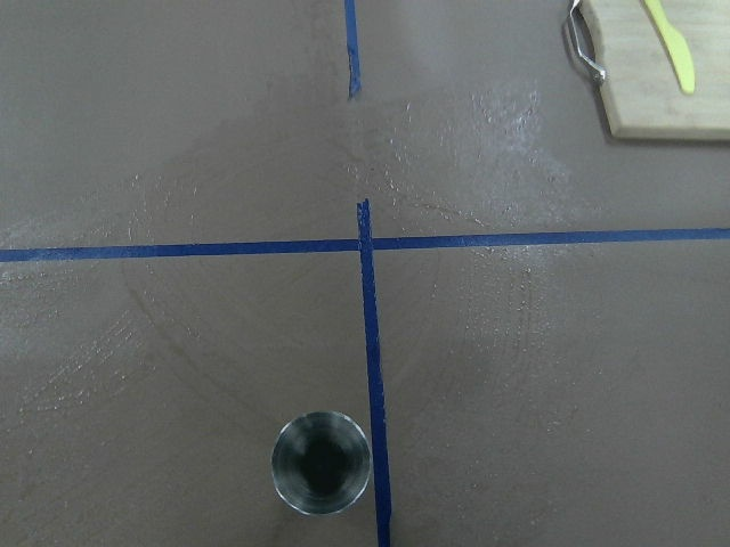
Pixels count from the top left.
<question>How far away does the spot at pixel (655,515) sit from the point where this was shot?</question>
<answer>355 mm</answer>
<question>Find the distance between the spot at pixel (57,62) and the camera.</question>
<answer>479 mm</answer>
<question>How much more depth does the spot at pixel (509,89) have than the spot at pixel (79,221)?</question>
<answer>75 mm</answer>
